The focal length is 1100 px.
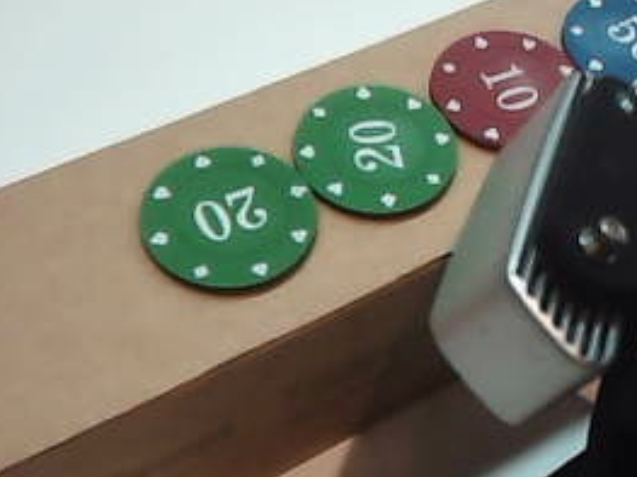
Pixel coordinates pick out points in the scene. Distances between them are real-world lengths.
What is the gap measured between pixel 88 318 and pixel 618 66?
142 millimetres

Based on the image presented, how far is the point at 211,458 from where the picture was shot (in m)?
0.257

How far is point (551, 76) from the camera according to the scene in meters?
0.272

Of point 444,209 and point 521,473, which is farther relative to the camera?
point 521,473

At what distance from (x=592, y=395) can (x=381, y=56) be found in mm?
108

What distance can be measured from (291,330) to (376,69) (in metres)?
0.076

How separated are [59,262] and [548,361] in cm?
12.1

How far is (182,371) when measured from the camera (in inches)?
8.98

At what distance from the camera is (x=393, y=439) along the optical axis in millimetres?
291

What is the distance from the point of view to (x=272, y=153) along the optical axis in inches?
10.13

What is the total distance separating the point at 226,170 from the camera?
0.254 meters

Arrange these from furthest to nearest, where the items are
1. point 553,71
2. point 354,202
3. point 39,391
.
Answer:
point 553,71, point 354,202, point 39,391

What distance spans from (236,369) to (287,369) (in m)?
0.015

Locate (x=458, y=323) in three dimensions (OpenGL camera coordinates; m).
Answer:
(0.022, -0.013, -0.169)

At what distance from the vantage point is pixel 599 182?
0.172m

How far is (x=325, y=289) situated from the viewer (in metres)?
0.240

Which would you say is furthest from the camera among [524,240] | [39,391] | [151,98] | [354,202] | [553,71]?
[151,98]

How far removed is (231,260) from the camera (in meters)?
0.240

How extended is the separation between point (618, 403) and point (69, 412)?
0.359ft

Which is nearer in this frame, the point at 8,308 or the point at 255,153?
the point at 8,308

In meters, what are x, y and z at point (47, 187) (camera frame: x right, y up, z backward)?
(-0.059, 0.011, -0.254)

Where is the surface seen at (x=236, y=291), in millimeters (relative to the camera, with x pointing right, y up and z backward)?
(-17, -11, -239)

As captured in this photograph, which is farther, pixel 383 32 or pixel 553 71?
pixel 383 32
